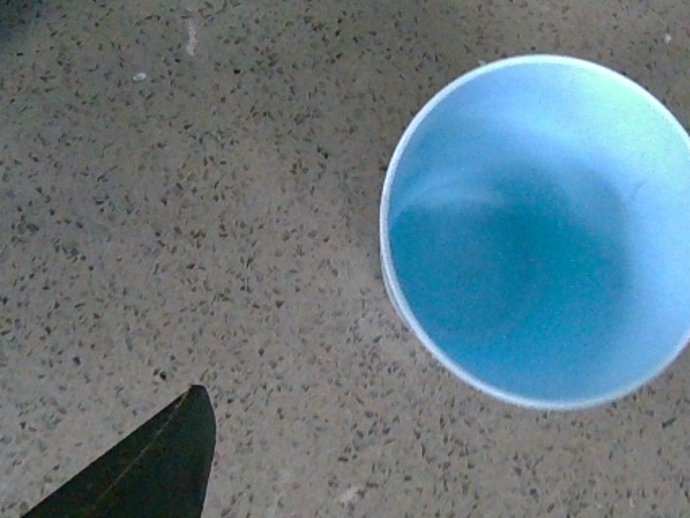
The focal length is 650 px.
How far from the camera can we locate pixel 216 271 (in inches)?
8.27

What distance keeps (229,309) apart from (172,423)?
0.120 m

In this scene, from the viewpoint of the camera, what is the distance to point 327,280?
0.696ft

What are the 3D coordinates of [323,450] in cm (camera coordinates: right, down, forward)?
(-0.6, 6.0, 20.4)

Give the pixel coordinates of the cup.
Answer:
(551, 229)

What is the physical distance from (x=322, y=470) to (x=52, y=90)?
14.7 centimetres

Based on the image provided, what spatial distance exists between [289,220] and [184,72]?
0.060 meters

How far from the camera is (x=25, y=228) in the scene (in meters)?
0.208

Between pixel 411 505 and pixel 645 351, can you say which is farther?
pixel 411 505

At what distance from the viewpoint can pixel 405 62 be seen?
226 millimetres

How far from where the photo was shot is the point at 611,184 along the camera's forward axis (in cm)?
16.1

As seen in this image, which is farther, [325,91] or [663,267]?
[325,91]

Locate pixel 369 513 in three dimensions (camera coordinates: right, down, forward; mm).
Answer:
(8, 81, 202)

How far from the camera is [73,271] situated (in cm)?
20.7

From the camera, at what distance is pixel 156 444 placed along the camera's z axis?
0.280 ft

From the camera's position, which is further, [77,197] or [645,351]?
[77,197]

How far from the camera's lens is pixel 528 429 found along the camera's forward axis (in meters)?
0.209
